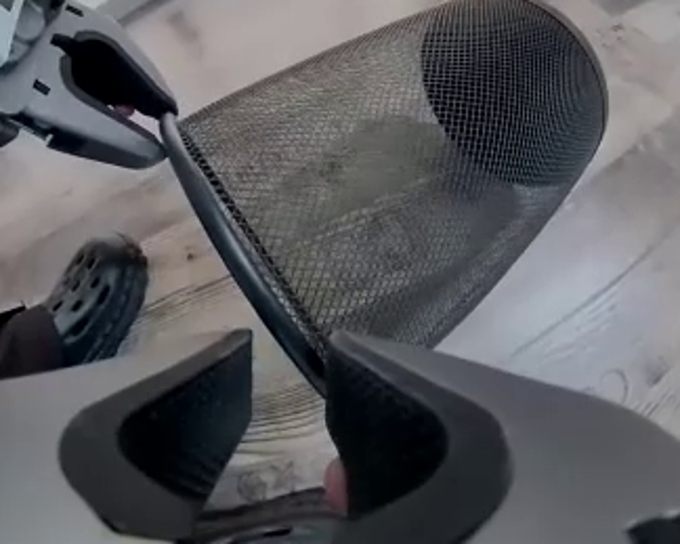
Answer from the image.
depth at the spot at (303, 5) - 47.5 centimetres
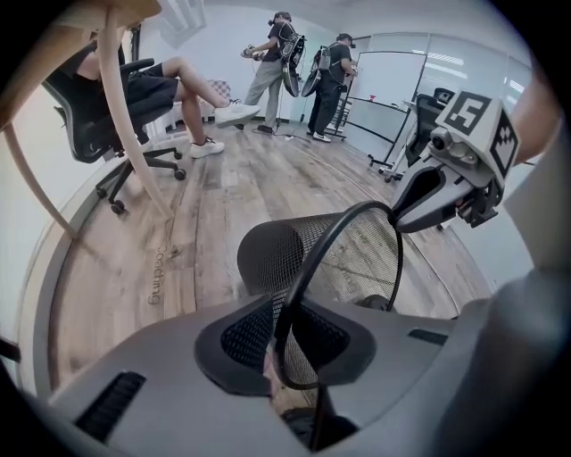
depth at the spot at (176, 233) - 41.7 centimetres
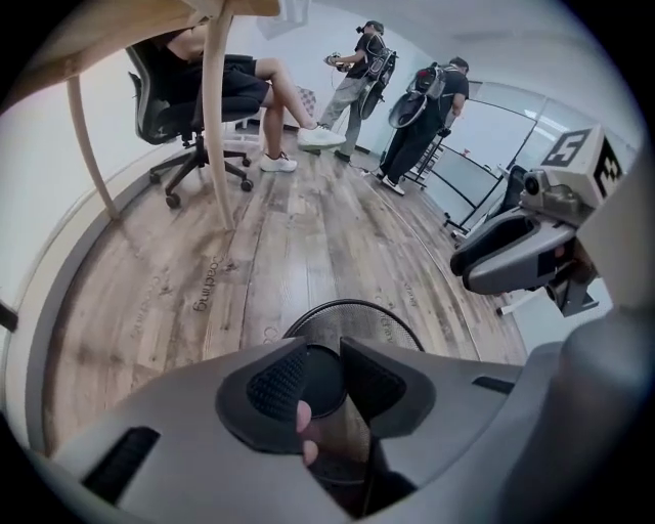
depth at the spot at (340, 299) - 51.6 centimetres
